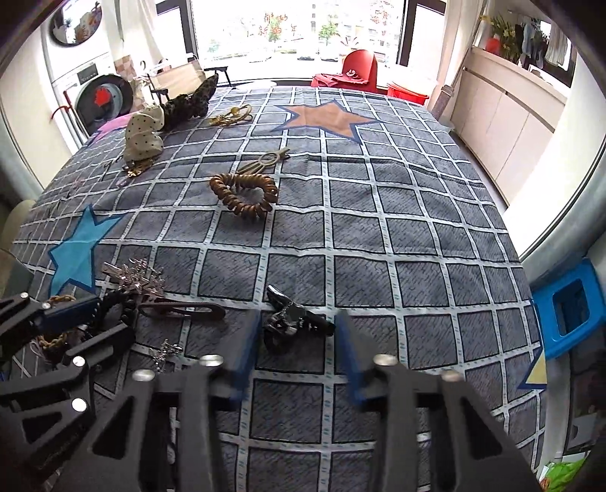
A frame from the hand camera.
### does the camera sit more than 80 centimetres from the spot at pixel [422, 103]
yes

### does the camera sit more than 9.4 centimetres from the spot at pixel [352, 275]
yes

### does the camera sit more than 40 centimetres from the spot at pixel [371, 200]
no

### does the camera sit more than 40 centimetres from the spot at pixel [271, 180]
no

### does the camera sit more than 6 centimetres from the spot at pixel [335, 325]
yes

